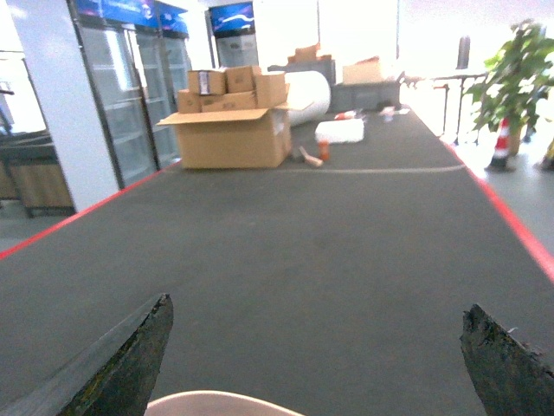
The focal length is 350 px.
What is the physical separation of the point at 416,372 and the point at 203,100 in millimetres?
1323

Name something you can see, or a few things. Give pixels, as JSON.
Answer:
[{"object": "cardboard box", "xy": [230, 130]}]

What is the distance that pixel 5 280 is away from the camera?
77.3 centimetres

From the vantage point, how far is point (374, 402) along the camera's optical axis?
1.397 ft

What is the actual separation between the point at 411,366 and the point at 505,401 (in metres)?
0.443

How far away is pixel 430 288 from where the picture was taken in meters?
0.632

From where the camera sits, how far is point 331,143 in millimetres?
1860

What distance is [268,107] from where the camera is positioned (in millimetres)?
1379

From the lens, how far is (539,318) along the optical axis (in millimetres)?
534

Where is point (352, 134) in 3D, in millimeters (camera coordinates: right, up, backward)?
(365, 425, -1833)

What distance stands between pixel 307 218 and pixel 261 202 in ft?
0.709

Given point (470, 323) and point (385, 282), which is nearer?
point (470, 323)

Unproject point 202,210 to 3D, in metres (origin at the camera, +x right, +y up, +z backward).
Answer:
(-0.263, 0.014, -1.106)

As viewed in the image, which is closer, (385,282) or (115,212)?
(385,282)

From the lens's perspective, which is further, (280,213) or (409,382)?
(280,213)

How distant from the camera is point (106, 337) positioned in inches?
3.09

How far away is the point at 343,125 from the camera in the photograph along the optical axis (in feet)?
6.159

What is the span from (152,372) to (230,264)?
69.3cm
